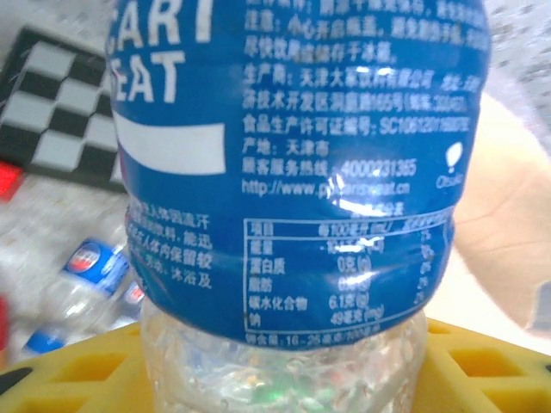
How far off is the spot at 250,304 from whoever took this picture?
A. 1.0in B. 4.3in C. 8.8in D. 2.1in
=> D. 2.1in
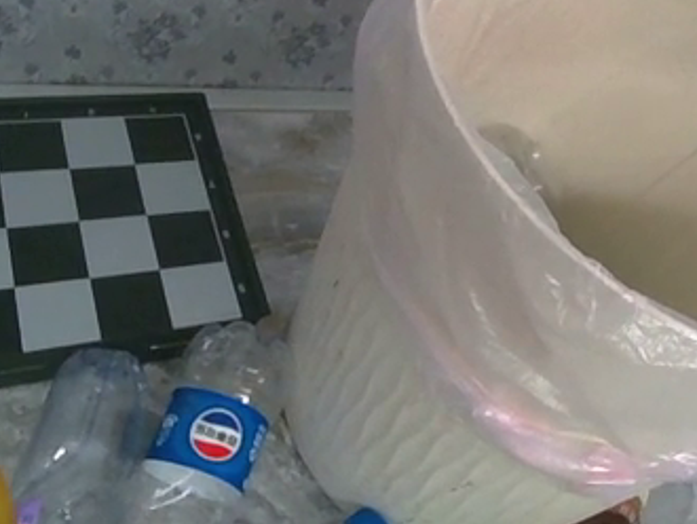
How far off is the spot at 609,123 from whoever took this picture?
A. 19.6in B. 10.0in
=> A. 19.6in
